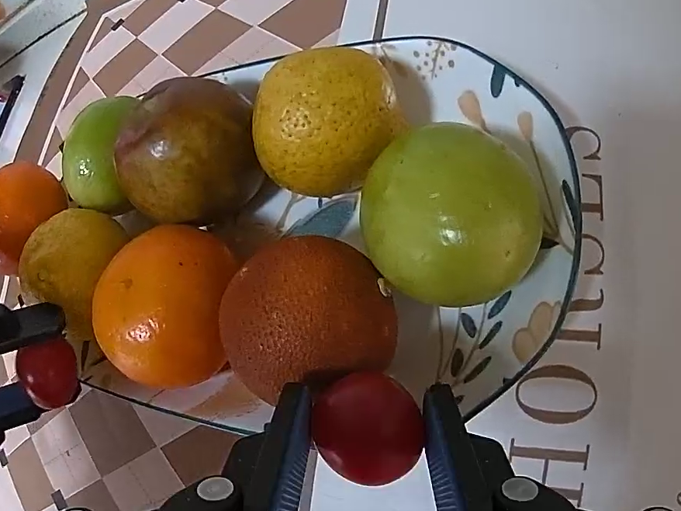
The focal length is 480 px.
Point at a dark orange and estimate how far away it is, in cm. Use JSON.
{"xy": [307, 314], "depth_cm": 12.7}
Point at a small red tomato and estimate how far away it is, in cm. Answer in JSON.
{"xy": [368, 432], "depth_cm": 10.4}
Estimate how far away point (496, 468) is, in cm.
8.4
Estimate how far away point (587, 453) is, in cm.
14.0
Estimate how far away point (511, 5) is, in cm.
19.4
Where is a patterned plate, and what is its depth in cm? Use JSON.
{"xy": [563, 182], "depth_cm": 14.0}
